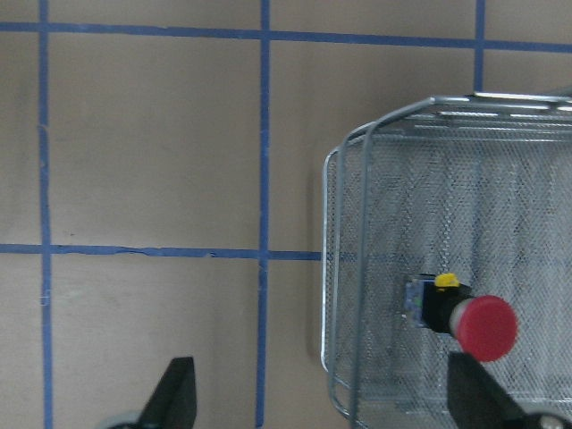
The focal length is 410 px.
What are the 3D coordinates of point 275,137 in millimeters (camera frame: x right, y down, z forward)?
(-17, -83, 461)

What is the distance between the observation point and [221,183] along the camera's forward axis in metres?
0.462

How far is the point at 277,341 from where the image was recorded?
1.548 feet

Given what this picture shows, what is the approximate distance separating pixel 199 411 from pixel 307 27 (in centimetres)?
45.1

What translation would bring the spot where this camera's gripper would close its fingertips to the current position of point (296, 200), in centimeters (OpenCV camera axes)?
(-0.5, -7.3, 30.6)

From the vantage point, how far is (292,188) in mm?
464

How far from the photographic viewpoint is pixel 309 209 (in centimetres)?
46.6

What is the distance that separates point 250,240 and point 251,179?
69 millimetres

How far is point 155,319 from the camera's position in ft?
1.531

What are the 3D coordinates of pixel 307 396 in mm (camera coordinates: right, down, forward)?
(19, 213, 476)

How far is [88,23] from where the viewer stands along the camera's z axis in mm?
449

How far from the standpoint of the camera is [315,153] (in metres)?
0.463

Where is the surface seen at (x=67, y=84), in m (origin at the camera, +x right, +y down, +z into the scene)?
(-0.245, -0.140, 0.451)

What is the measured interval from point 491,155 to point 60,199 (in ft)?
1.569

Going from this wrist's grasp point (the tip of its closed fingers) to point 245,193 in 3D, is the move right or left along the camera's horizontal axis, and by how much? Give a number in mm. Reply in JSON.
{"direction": "left", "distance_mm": 62}

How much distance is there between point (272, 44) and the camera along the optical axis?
1.499 ft

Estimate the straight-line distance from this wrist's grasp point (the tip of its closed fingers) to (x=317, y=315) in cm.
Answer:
31.8

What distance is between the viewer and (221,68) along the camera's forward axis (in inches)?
17.96

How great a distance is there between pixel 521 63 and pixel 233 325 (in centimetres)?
44.1

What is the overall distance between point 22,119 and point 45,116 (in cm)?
2.5

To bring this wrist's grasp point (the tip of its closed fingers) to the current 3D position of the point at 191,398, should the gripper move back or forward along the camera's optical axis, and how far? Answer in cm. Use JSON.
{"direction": "back", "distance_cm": 1.9}

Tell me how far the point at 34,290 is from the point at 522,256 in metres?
0.547
